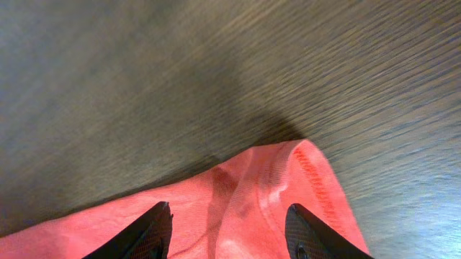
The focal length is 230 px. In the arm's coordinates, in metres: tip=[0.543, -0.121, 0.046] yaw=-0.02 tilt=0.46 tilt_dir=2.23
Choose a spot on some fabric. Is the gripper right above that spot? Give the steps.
Fabric: pixel (235, 207)
Where the gripper would land: (244, 192)
Offset right in the picture ≈ -0.004 m
Offset up in the picture ≈ -0.008 m
Picture right, in the arm's axes = (cos(yaw), sin(yaw)) = (cos(-0.02), sin(-0.02)) = (1.000, -0.020)
Picture up, in the arm's axes = (-sin(yaw), cos(yaw)) = (0.020, 1.000)
Move = offset right × picture right + offset up × picture up = -0.004 × (1.000, -0.020) + (-0.008) × (0.020, 1.000) = (-0.004, -0.008) m
New position = tip + move = (0.543, -0.121) + (-0.004, -0.008) = (0.539, -0.129) m
Length of the move = √((-0.004)² + (-0.008)²) = 0.009 m
Lined up (within 0.02 m)? 0.009 < 0.02, so yes
